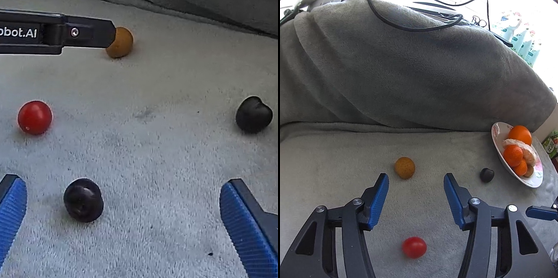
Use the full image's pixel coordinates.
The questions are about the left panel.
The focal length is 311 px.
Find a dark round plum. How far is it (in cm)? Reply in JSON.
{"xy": [83, 199], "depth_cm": 16.1}
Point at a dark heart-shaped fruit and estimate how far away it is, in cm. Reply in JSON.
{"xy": [253, 115], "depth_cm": 18.6}
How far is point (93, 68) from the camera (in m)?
0.265
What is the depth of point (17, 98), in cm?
25.4
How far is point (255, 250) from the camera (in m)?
0.075
